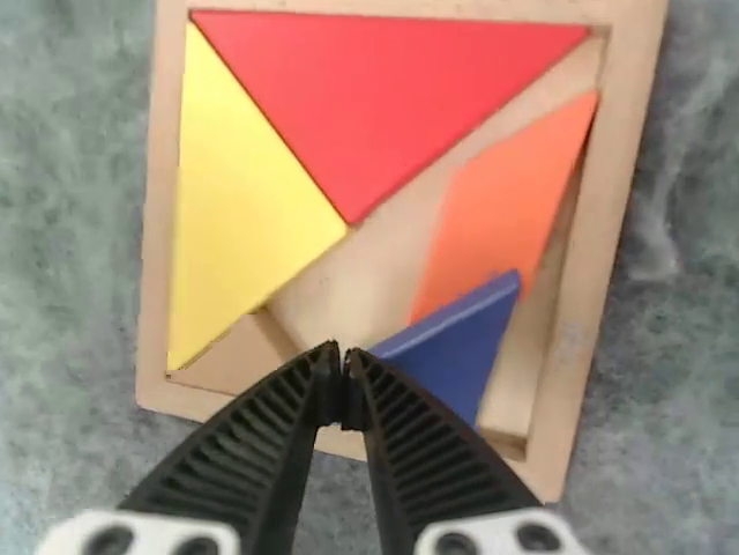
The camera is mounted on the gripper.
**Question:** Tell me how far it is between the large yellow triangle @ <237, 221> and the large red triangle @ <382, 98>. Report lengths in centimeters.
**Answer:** My estimate is 5 centimeters.

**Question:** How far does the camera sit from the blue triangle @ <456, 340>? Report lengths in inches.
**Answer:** I'd estimate 5 inches.

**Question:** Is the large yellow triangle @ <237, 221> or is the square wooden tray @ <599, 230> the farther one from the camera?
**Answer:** Probably the large yellow triangle.

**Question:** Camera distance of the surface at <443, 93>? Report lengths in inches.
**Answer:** I'd say 5 inches.

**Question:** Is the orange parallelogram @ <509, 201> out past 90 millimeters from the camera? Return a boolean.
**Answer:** True

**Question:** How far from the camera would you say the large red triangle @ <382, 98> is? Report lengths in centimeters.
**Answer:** I'd say 12 centimeters.

